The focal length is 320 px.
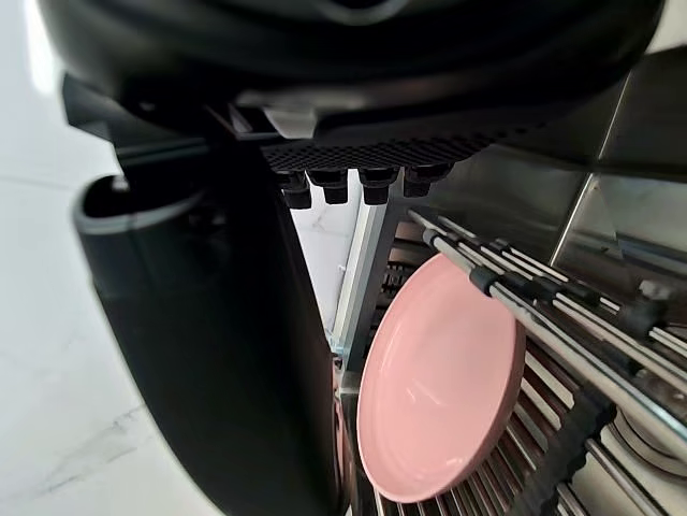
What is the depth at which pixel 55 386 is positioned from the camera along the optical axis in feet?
1.657

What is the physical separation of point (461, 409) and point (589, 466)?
76 millimetres

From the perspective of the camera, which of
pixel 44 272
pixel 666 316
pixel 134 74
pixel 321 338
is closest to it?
pixel 134 74

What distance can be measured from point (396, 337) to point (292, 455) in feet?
0.856

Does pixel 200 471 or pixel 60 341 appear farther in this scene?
pixel 60 341

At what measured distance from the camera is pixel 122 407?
534mm

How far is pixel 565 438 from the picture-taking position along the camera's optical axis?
15.2 centimetres

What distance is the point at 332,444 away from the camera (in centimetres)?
7.8

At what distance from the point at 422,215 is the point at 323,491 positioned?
0.824 ft

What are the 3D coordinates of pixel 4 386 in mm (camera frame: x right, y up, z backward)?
(-548, -199, -497)

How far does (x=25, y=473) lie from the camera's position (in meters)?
0.556

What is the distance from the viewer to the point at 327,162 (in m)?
0.079

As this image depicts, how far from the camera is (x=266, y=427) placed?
63 mm

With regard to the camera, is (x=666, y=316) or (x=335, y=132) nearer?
(x=335, y=132)

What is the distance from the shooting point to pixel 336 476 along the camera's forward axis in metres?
0.079

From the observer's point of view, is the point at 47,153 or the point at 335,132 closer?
the point at 335,132

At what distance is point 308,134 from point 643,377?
12.0 cm

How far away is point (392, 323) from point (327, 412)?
9.94 inches

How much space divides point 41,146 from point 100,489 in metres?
0.600

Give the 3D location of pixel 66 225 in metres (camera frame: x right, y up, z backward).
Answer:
(-0.383, 0.049, -0.434)

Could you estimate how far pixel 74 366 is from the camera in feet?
1.636

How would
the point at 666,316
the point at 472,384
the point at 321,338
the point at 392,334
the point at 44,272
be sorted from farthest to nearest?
1. the point at 44,272
2. the point at 392,334
3. the point at 472,384
4. the point at 666,316
5. the point at 321,338

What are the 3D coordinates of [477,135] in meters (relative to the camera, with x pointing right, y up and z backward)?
(0.025, 0.025, -0.064)
